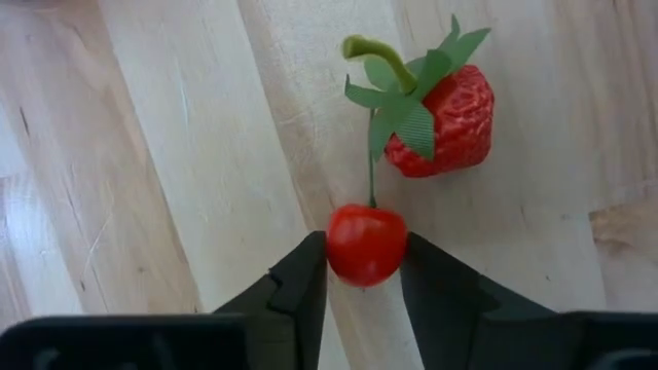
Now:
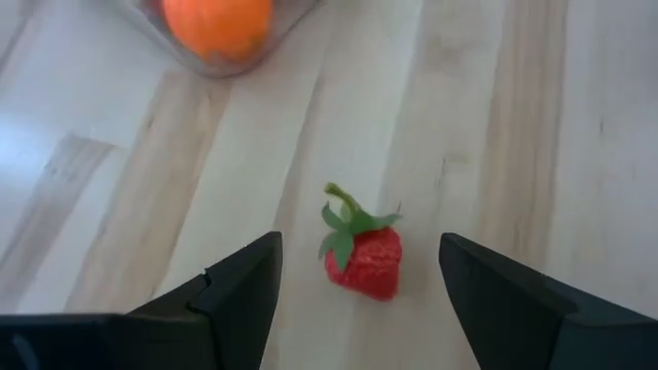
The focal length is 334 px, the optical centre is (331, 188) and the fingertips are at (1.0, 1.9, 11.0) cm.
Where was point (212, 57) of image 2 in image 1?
out of view
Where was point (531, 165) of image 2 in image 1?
out of view
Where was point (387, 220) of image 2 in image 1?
[465, 48]
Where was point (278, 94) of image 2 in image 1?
out of view
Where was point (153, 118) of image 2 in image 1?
[23, 110]
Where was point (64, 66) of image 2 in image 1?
out of view
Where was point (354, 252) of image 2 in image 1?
[437, 122]
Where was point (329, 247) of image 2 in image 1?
[387, 134]
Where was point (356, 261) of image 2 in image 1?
[443, 132]
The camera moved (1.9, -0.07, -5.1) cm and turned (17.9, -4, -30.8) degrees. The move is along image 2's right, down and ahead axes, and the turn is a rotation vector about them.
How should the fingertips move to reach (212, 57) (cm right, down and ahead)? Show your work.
Match in image 1: out of view, so can't triangulate
Depth by eye: about 16.8 cm
Right of the camera: about -6.1 cm
Down from the camera: about -6.7 cm
From the fingertips = (right, down, depth) - fingertips = (-6.1, -6.7, 16.8) - (1.0, 1.9, 11.0) = (-7.1, -8.6, 5.8) cm
Between the fingers? no
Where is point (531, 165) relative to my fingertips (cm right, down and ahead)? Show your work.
Match in image 1: out of view, so can't triangulate
Depth by eye: about 15.8 cm
Right of the camera = (x - centre x) * depth / focal length = (531 - 331) * 15.8 / 334 = 9.5 cm
Down from the camera = (y - centre y) * depth / focal length = (165 - 188) * 15.8 / 334 = -1.1 cm
From the fingertips = (right, down, depth) - fingertips = (9.5, -1.1, 15.8) - (1.0, 1.9, 11.0) = (8.5, -3.0, 4.8) cm
Between the fingers? no
